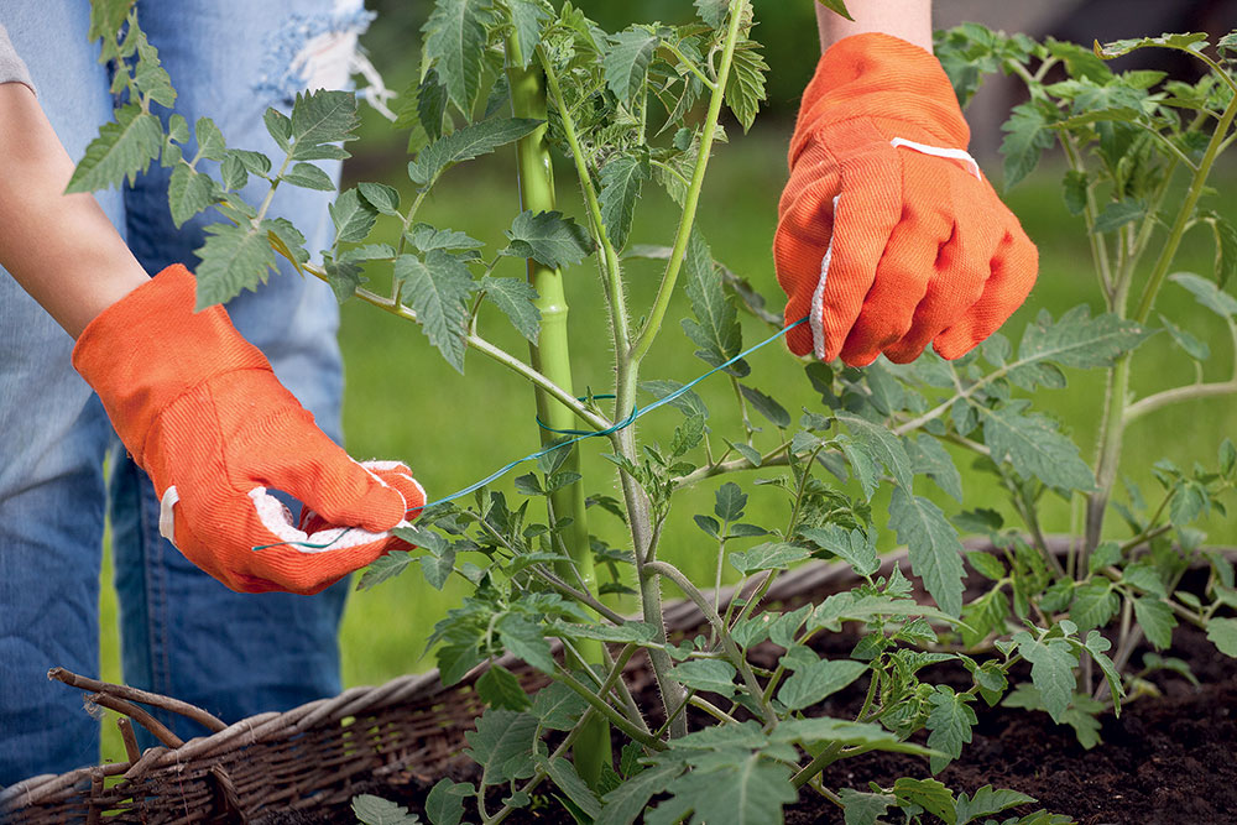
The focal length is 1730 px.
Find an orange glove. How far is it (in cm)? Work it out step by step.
Pixel: (234, 448)
Edges: (103, 312), (353, 569)
Size in pixels = √((353 − 103)² + (569 − 312)²) = 359 px
Real size ≈ 18.5 cm
Depth = focal length × real size / size in pixels = 1730 × 18.5 / 359 = 89.2 cm
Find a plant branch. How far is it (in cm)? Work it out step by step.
Pixel: (594, 208)
Edges: (544, 50), (626, 349)
Size in pixels = √((626 − 544)² + (349 − 50)²) = 310 px
Real size ≈ 15.8 cm
Depth = focal length × real size / size in pixels = 1730 × 15.8 / 310 = 88.2 cm
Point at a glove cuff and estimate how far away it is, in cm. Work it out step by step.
Pixel: (157, 353)
Edges: (100, 395), (222, 308)
Size in pixels = √((222 − 100)² + (395 − 308)²) = 150 px
Real size ≈ 7.8 cm
Depth = focal length × real size / size in pixels = 1730 × 7.8 / 150 = 90.0 cm
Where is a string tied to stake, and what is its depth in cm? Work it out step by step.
Pixel: (572, 434)
Edges: (256, 549), (805, 319)
Size in pixels = √((805 − 256)² + (549 − 319)²) = 595 px
Real size ≈ 31.0 cm
Depth = focal length × real size / size in pixels = 1730 × 31.0 / 595 = 90.1 cm
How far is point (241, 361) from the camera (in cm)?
91.7
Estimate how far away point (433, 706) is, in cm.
110.1
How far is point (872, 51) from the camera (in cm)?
100.0
